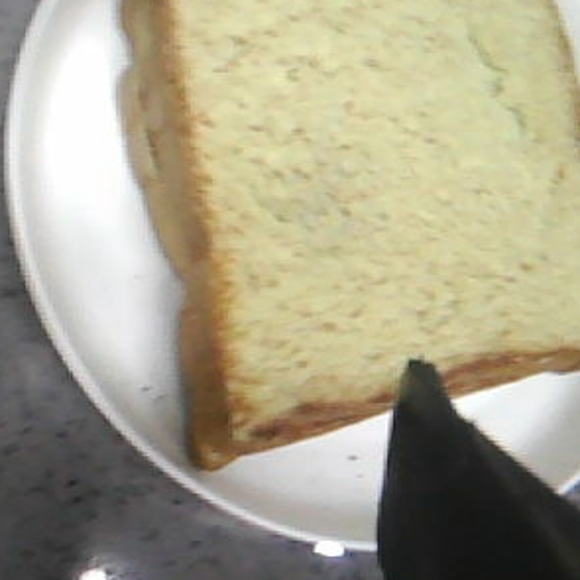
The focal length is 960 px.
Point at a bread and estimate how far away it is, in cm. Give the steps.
Location: (374, 132)
Opposite edges: (140, 178), (573, 61)
Size in the image = √((573 - 140)² + (178 - 61)²) = 449 px
Actual size ≈ 11.4 cm
Distance from the camera = focal length × actual size / size in the image = 960 × 11.4 / 449 = 24.4 cm
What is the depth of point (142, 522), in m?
0.22
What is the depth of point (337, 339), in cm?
20.4
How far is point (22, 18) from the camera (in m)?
0.25
